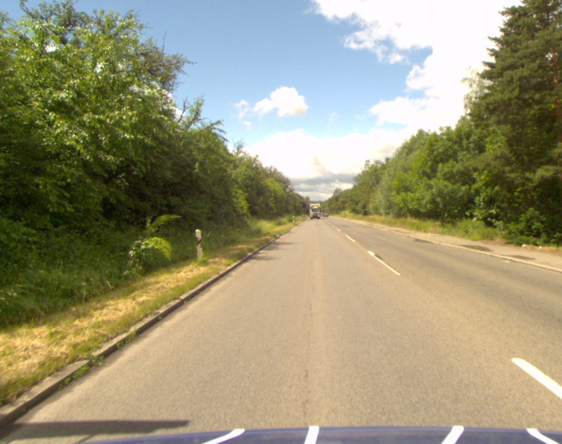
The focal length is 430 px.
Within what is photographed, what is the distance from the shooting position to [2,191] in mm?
10922

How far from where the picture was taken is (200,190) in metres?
25.3

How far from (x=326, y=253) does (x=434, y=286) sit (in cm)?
816

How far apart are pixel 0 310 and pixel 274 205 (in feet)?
177

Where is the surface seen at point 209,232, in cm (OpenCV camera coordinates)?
(-354, 51, 2224)

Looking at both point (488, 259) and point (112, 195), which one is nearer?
point (488, 259)

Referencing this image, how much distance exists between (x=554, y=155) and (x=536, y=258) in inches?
164

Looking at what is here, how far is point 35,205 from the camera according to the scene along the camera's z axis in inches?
455

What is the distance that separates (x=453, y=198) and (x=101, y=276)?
22.7 meters

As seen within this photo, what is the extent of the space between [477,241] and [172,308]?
17.7 meters

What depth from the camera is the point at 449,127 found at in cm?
3044

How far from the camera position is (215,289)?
31.7 feet

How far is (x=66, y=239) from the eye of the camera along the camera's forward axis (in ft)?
44.2

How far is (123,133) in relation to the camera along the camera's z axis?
13.3 metres

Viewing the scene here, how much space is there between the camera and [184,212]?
67.6 feet

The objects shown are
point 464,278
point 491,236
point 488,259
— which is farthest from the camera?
point 491,236

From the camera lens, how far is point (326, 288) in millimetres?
9224

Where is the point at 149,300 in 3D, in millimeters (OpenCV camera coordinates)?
(-2339, 1429, 8028)

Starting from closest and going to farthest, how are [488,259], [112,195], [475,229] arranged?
[488,259], [112,195], [475,229]

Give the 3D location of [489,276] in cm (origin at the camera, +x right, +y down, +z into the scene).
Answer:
(533, 138, 1042)

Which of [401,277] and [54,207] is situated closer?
[401,277]

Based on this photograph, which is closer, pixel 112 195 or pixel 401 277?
pixel 401 277

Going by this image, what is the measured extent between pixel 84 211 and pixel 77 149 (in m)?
1.71
